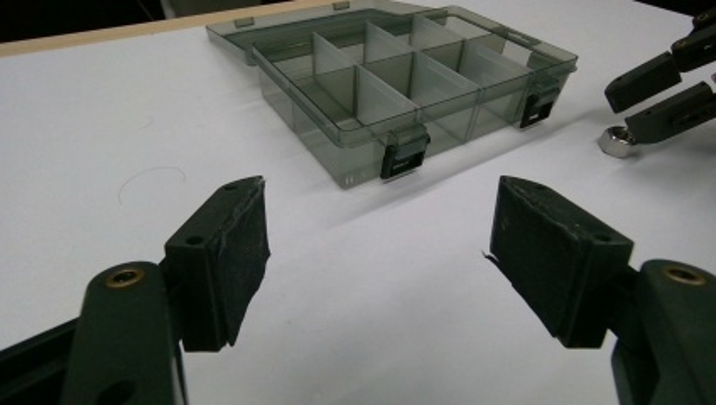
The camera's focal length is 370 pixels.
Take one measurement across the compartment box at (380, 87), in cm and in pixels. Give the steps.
Physical size ~ 21.9 cm
Edges: (273, 107), (572, 54)
Size in pixels = sqrt((572 - 273)**2 + (107 - 54)**2) = 304 px
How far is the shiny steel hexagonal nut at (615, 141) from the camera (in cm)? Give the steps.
Physical size ~ 2.2 cm
Edges: (609, 129), (624, 158)
Size in pixels = sqrt((624 - 609)**2 + (158 - 129)**2) = 33 px
Depth = focal length * physical size / size in pixels = 370 * 2.2 / 33 = 24.7 cm
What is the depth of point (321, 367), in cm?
14.3
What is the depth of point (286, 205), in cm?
20.5
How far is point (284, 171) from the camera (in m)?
0.225
